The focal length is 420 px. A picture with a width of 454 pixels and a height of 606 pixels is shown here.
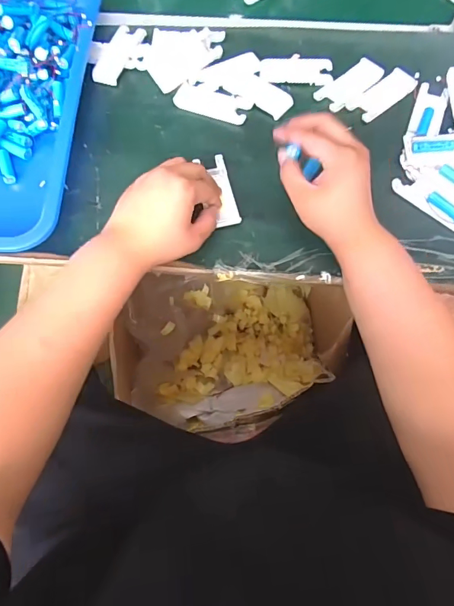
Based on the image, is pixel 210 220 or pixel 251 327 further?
pixel 251 327

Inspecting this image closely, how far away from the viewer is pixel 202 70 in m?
0.592

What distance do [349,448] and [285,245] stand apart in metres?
0.303

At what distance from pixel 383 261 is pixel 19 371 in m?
0.343

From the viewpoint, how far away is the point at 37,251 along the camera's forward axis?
19.04 inches

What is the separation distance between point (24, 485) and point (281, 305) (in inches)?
27.80

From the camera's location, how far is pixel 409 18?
2.318ft

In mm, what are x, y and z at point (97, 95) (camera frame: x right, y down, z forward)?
(-182, -291, 590)

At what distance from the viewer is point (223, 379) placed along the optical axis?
87.1cm

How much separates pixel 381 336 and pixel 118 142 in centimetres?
41.3

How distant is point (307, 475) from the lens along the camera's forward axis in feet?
1.477

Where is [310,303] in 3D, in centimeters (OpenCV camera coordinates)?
(19.3, 0.1, 96.7)

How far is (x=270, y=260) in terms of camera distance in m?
0.485

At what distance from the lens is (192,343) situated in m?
0.894

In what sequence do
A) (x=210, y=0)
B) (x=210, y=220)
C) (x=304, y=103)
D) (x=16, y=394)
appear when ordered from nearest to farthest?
1. (x=16, y=394)
2. (x=210, y=220)
3. (x=304, y=103)
4. (x=210, y=0)

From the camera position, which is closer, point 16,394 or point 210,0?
point 16,394

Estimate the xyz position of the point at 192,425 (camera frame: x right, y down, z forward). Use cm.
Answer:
(-7.2, 25.3, 86.9)

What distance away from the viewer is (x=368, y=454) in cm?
57.6

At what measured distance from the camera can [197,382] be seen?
0.853m

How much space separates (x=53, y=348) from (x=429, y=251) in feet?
1.334

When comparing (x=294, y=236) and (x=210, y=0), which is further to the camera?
(x=210, y=0)

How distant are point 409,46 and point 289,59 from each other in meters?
0.174

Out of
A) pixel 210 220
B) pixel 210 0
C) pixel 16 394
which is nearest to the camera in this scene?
pixel 16 394
